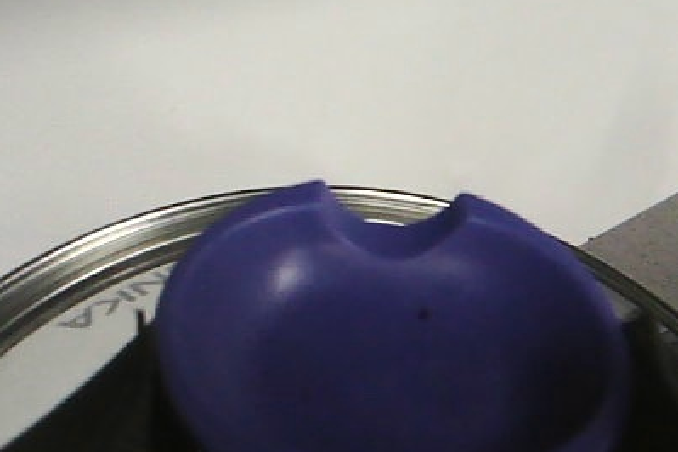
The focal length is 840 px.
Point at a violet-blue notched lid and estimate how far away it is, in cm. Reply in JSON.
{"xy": [413, 383], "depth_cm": 11.2}
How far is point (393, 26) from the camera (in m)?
0.394
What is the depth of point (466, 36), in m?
0.430
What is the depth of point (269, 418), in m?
0.102
